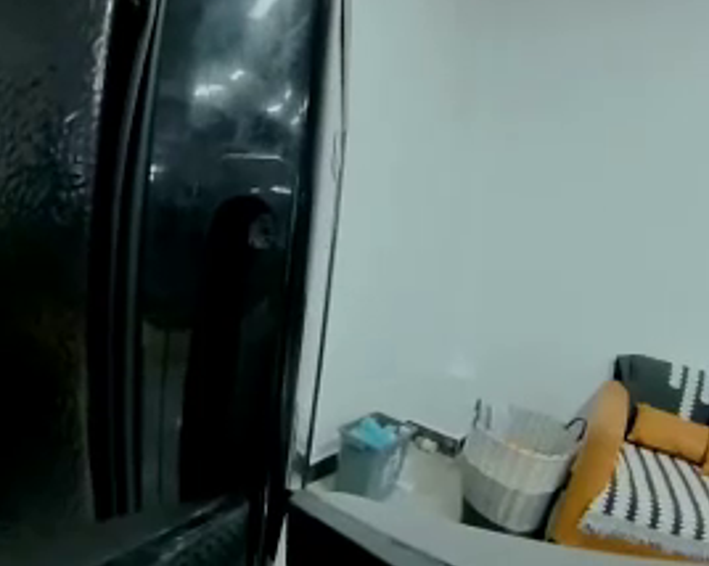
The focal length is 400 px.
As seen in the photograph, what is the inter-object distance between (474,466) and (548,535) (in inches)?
12.38

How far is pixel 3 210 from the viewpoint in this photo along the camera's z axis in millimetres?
85

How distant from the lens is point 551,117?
1.698 meters

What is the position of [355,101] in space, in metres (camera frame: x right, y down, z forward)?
(0.019, -0.589, 1.251)

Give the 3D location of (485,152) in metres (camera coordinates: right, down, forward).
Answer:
(0.627, -0.610, 1.856)

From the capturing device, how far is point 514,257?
1.805 metres

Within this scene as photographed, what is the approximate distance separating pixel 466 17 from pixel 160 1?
2.253 meters

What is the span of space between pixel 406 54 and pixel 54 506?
1.691 m

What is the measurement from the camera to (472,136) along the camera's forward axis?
1.877m

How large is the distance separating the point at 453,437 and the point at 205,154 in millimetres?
2044

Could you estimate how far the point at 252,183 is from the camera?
0.106 meters

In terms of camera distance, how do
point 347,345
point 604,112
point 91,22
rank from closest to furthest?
point 91,22
point 347,345
point 604,112

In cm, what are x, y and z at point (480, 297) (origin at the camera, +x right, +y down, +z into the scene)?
(58.8, 6.6, 188.3)

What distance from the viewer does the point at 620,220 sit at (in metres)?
1.568

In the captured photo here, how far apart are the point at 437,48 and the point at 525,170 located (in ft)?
2.149

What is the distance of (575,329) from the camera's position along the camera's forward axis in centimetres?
166.4

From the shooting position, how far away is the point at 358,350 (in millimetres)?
1421

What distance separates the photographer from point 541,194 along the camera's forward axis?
1742mm

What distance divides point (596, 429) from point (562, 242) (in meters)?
0.881

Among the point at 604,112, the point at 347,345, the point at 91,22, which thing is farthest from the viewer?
the point at 604,112

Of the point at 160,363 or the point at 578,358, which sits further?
the point at 578,358

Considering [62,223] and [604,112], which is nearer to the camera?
[62,223]
